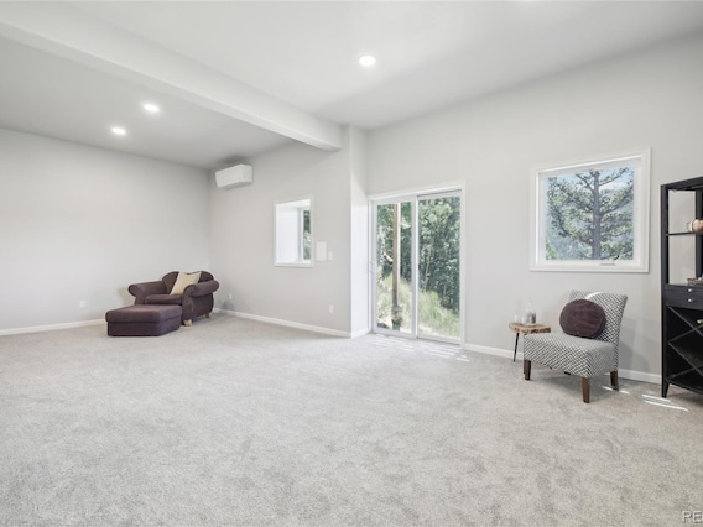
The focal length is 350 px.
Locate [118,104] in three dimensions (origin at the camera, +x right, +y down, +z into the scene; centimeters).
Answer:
(-281, -193, 437)

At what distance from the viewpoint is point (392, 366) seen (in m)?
3.63

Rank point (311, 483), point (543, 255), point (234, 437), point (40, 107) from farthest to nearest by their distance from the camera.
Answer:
point (40, 107)
point (543, 255)
point (234, 437)
point (311, 483)

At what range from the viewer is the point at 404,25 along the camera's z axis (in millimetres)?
2835

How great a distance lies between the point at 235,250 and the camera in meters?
7.07

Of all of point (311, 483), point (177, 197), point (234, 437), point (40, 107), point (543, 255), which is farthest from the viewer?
point (177, 197)

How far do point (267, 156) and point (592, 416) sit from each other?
19.2ft

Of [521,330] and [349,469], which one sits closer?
[349,469]

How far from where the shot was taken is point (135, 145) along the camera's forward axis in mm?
6033

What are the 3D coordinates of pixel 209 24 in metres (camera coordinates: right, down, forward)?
(-1.14, -1.94, 2.89)

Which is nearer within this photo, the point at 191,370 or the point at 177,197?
the point at 191,370

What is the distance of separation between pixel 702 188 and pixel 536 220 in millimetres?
1289

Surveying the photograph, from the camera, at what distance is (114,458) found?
6.66ft

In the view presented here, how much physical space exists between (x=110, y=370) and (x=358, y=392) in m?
2.57

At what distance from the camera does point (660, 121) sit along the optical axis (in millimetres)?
2951

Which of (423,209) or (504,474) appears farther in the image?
(423,209)

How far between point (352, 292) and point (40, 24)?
3.91m

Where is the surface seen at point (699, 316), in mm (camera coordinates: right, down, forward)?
(2689, 406, 2585)

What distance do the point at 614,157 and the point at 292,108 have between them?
3.56 meters

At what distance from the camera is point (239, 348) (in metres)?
4.46

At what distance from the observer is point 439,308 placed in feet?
15.1

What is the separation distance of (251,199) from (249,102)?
9.43 ft

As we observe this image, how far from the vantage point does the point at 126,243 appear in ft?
21.4
